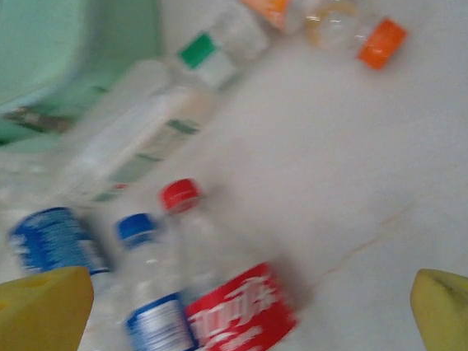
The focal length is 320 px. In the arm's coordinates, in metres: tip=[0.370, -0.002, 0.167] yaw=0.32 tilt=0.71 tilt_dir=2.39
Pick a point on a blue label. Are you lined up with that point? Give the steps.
Blue label: at (49, 241)
Where the gripper would land if lowered straight down: (330, 242)
Offset right in the picture ≈ -0.225 m
Offset up in the picture ≈ -0.005 m
Picture right, in the arm's axes = (cos(yaw), sin(yaw)) = (cos(0.32), sin(0.32)) = (0.949, 0.315)
Picture up, in the arm's axes = (-sin(yaw), cos(yaw)) = (-0.315, 0.949)
Move = offset right · picture right + offset up · picture up = -0.225 · (0.949, 0.315) + (-0.005) · (-0.315, 0.949) = (-0.212, -0.076) m
New position = tip + move = (0.370, -0.002) + (-0.212, -0.076) = (0.158, -0.078) m
Length of the move = √((-0.212)² + (-0.076)²) = 0.225 m
Lined up (within 0.02 m)? 0.225 ≥ 0.02, so no
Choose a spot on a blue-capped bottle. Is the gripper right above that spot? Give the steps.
Blue-capped bottle: at (161, 339)
Where the gripper would land if lowered straight down: (330, 242)
Offset right in the picture ≈ -0.105 m
Offset up in the picture ≈ -0.064 m
Picture right, in the arm's axes = (cos(yaw), sin(yaw)) = (cos(0.32), sin(0.32)) = (0.949, 0.315)
Picture up, in the arm's axes = (-sin(yaw), cos(yaw)) = (-0.315, 0.949)
Move = offset right · picture right + offset up · picture up = -0.105 · (0.949, 0.315) + (-0.064) · (-0.315, 0.949) = (-0.079, -0.094) m
New position = tip + move = (0.370, -0.002) + (-0.079, -0.094) = (0.291, -0.096) m
Length of the move = √((-0.079)² + (-0.094)²) = 0.123 m
Lined up (within 0.02 m)? 0.123 ≥ 0.02, so no
